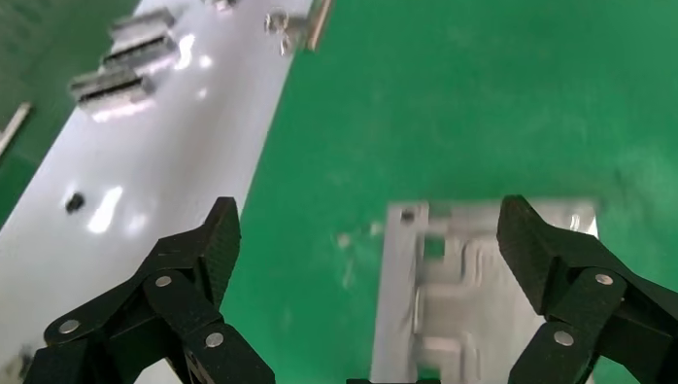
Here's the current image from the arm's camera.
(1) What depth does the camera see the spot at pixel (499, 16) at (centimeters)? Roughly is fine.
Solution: 33 centimeters.
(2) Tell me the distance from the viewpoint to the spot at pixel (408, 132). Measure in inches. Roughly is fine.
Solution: 12 inches.
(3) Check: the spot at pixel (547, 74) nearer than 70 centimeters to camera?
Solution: Yes.
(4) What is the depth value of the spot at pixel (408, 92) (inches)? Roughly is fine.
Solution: 13 inches.
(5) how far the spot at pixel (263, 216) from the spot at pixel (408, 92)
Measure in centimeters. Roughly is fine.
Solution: 14 centimeters.
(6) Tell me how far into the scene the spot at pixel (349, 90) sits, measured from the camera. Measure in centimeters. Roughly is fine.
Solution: 34 centimeters.
